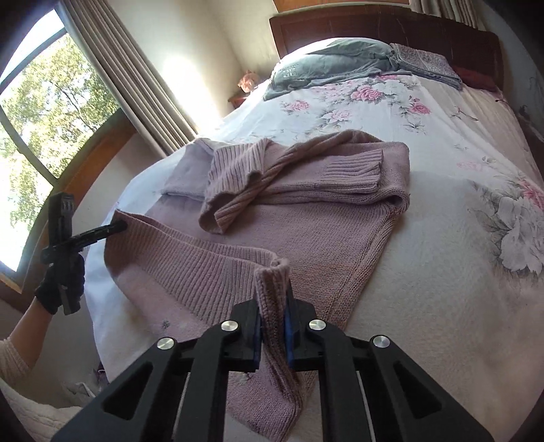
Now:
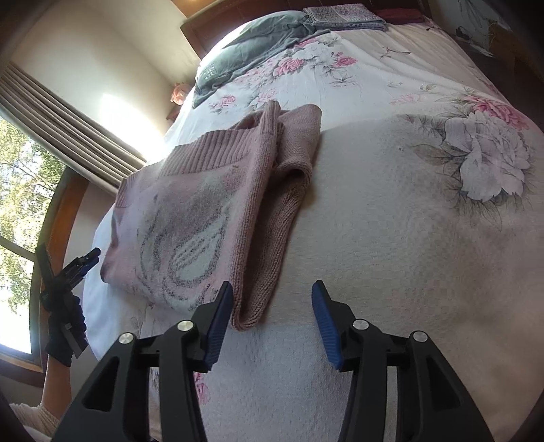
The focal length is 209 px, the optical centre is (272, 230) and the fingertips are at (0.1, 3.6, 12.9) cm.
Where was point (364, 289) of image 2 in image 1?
[434, 308]
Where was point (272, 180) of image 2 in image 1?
[375, 199]
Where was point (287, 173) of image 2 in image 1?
[387, 198]
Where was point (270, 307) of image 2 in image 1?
[356, 308]
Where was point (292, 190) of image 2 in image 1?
[391, 214]
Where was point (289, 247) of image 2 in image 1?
[381, 260]
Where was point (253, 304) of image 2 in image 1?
[342, 302]
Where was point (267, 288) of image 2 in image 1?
[358, 290]
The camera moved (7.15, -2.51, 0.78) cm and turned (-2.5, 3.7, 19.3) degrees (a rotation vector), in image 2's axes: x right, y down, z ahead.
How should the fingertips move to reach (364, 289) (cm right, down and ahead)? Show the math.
In image 1: (434, 308)
Lens distortion: too large to triangulate
Depth by eye ≈ 11.8 cm
Right of the camera ≈ 5.8 cm
Down from the camera ≈ 3.7 cm
From the fingertips = (right, down, depth) − fingertips = (5.8, 3.7, 11.8) − (0.1, 3.6, 12.9) = (5.7, 0.1, -1.1) cm
Between the fingers? no
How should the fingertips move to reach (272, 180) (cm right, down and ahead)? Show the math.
In image 1: (375, 199)
Lens distortion: too large to triangulate
Depth by eye ≈ 18.2 cm
Right of the camera = (x − centre x) × depth / focal length = (272 − 272) × 18.2 / 209 = 0.0 cm
Down from the camera = (y − centre y) × depth / focal length = (180 − 230) × 18.2 / 209 = -4.4 cm
From the fingertips = (right, down, depth) − fingertips = (0.0, -4.4, 18.2) − (0.1, 3.6, 12.9) = (-0.1, -8.0, 5.3) cm
Between the fingers? no
